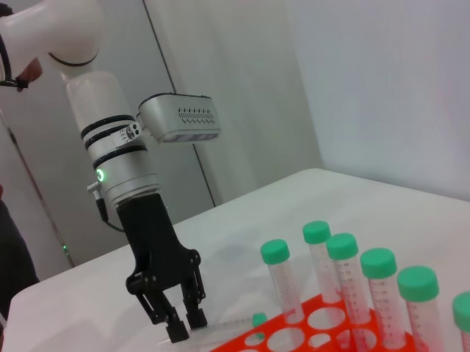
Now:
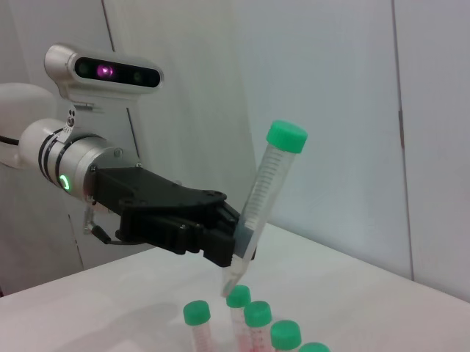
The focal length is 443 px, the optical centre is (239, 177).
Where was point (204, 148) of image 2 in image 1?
[250, 106]
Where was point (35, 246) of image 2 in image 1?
[101, 223]
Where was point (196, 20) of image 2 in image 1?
out of view
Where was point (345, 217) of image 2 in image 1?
[414, 151]
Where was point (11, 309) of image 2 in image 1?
[86, 278]
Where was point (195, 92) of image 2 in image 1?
[235, 48]
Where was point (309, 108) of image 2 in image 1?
[363, 37]
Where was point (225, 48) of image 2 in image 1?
out of view
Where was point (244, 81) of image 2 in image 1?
[287, 22]
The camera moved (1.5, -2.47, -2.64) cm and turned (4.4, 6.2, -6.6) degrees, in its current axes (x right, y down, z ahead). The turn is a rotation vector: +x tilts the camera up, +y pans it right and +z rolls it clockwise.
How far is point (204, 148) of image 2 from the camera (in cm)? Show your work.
In image 1: (250, 106)
Lens distortion: small
Corrected for the turn = (250, 106) rotated by (-4.4, -6.2, 6.6) degrees = (208, 139)
Disparity in y = 139 - 148 = -9 px, too small to triangulate
Depth by eye ≈ 136.5 cm
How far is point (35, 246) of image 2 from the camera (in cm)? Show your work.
In image 1: (101, 223)
Lens distortion: small
Corrected for the turn = (101, 223) rotated by (-4.4, -6.2, 6.6) degrees = (38, 240)
Disparity in y = 240 - 246 = -6 px, too small to triangulate
Depth by eye ≈ 178.3 cm
